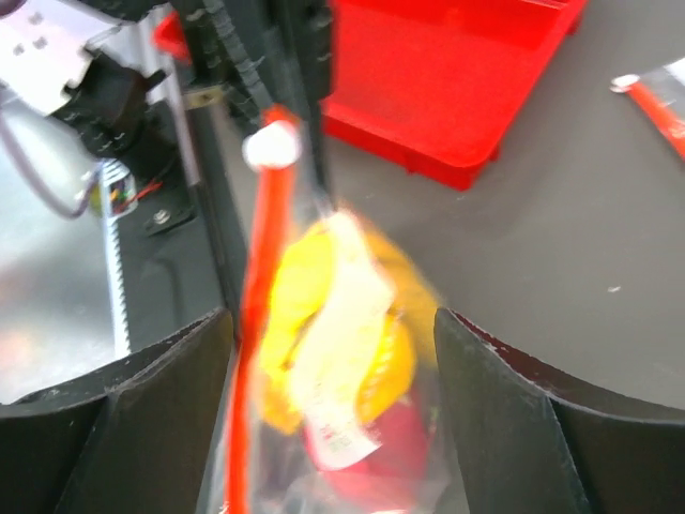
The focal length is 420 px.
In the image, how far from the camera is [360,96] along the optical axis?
492 millimetres

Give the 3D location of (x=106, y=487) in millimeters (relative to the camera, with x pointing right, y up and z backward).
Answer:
(-39, -38, -69)

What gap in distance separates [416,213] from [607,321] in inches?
7.61

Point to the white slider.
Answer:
[270,145]

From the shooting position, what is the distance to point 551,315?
1.187 ft

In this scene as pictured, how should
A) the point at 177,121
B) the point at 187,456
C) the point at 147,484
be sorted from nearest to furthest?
the point at 147,484 < the point at 187,456 < the point at 177,121

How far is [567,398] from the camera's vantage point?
8.2 centimetres

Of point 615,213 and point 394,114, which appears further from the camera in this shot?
point 394,114

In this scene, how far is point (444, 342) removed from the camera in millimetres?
139

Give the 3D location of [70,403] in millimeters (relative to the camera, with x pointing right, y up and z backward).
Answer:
(-45, -23, -68)

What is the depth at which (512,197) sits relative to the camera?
0.408 meters

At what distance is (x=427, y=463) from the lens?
0.324 meters

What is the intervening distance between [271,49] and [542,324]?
1.029ft

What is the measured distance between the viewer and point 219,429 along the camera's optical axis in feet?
1.285

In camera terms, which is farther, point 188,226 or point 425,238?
point 188,226

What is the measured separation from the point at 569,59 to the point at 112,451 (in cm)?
53.1

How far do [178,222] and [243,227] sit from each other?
79 millimetres

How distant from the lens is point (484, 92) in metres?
0.453
